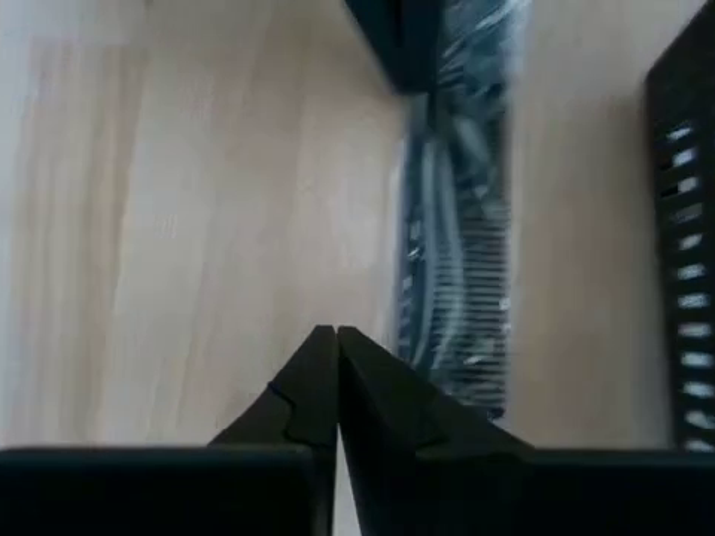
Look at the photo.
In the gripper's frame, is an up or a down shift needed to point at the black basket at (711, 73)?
It's up in the gripper's frame.
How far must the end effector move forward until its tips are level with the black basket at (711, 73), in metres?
Looks like 0.023m.
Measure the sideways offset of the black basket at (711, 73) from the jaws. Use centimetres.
I'd say 8.5cm right.
